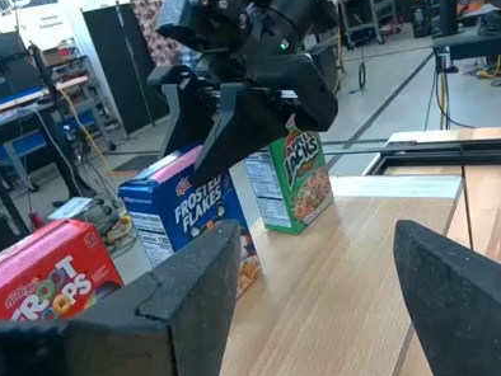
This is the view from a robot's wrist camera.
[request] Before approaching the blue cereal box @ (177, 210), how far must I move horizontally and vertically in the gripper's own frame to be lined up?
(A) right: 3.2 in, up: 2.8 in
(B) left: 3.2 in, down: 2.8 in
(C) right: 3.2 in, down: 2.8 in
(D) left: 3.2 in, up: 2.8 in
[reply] B
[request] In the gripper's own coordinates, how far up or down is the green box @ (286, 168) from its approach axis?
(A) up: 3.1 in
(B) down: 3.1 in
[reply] B
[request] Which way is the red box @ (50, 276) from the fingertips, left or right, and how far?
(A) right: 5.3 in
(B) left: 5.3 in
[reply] B
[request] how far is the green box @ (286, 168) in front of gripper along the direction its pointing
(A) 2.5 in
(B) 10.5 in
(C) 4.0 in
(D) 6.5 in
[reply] B
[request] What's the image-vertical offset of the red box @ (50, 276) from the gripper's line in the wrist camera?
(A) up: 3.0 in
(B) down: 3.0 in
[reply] B
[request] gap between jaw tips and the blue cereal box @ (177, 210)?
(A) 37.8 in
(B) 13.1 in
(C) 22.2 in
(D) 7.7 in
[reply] D
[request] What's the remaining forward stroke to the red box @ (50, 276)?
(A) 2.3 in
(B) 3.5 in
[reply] B
